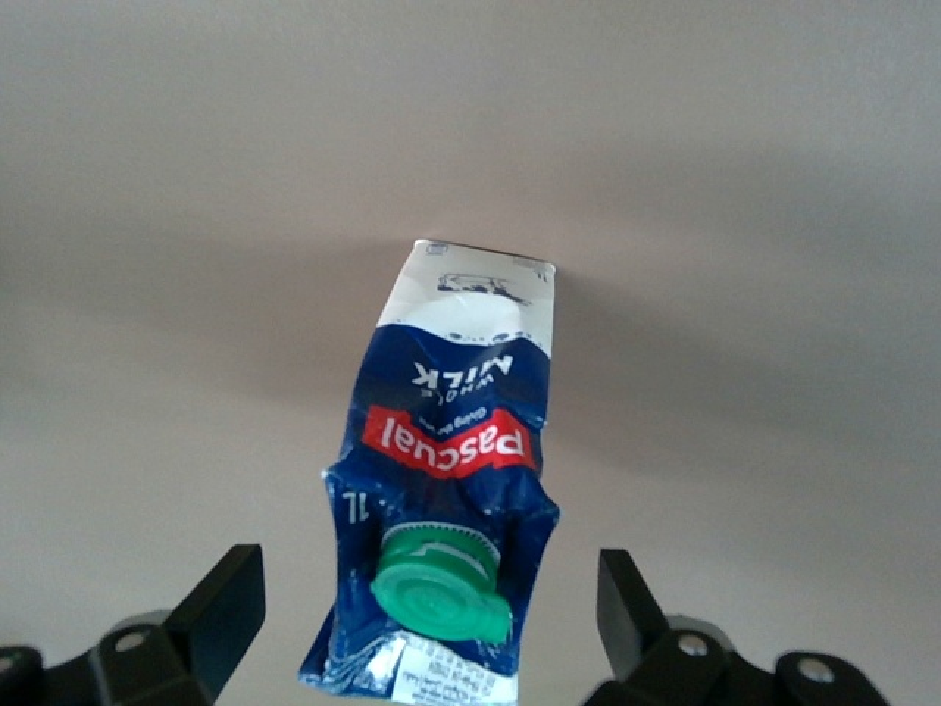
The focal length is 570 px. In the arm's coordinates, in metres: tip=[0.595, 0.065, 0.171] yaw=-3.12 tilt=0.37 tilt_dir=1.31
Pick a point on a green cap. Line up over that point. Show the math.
Green cap: pixel (435, 580)
Spot straight below the gripper: (436, 562)
Error right in the picture ≈ 0.003 m
Error up in the picture ≈ 0.014 m, after correcting for the viewing angle (in raw pixels, the point is below the landing spot)
Picture right, in the arm's axes = (cos(yaw), sin(yaw)) = (cos(-3.12), sin(-3.12)) = (-1.000, -0.022)
Picture up, in the arm's axes = (-sin(yaw), cos(yaw)) = (0.022, -1.000)
Move = error right × picture right + error up × picture up = 0.003 × (-1.000, -0.022) + 0.014 × (0.022, -1.000) = (-0.003, -0.014) m
Target = tip + move = (0.595, 0.065) + (-0.003, -0.014) = (0.592, 0.051) m
Length of the move = √((-0.003)² + (-0.014)²) = 0.014 m
Already lined up (within 0.02 m)? 0.014 < 0.02, so yes
